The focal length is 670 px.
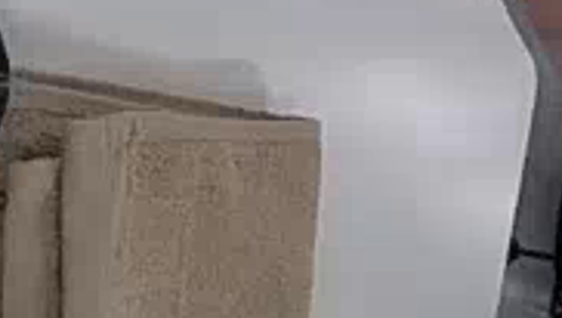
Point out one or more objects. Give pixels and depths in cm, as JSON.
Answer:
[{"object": "towel", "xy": [196, 285], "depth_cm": 25.5}]

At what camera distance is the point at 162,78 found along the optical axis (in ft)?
0.941

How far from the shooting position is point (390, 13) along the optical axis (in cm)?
46.2

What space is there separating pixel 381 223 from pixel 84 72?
285 mm

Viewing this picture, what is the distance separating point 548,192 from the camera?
4355 millimetres

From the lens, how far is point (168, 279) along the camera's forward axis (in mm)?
240

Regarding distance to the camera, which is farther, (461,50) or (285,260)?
(461,50)

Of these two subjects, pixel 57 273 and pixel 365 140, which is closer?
pixel 57 273

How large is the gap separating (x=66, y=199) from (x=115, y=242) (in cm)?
2.1

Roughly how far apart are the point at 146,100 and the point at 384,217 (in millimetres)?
256

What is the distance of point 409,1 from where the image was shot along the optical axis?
1.593ft

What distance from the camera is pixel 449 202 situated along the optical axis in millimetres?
593

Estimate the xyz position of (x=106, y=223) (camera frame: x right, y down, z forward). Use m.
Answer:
(-0.056, 0.020, 0.212)

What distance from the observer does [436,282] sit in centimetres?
58.8

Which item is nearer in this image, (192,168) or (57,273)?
(57,273)

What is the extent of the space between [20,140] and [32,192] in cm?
2.5

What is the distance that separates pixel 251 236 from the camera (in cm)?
28.8

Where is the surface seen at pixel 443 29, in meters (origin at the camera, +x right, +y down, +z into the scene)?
(0.130, -0.105, 0.542)
